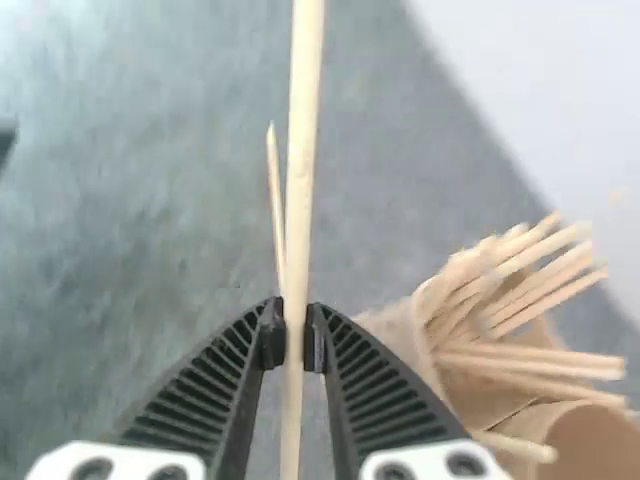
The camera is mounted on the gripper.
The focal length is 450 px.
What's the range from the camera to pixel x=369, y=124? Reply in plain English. Close to 41.8 centimeters.
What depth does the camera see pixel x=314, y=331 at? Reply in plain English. Estimated at 11.9 centimeters.
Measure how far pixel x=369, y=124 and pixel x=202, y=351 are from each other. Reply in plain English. The distance is about 34.9 centimeters.
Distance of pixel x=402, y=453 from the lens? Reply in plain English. About 7.6 centimeters.
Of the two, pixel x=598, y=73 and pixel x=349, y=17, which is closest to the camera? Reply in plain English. Closer: pixel x=598, y=73
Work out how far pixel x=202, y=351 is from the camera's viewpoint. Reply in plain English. It's 10.3 centimeters away.
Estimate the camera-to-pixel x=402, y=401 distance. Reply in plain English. About 9.2 centimeters from the camera.
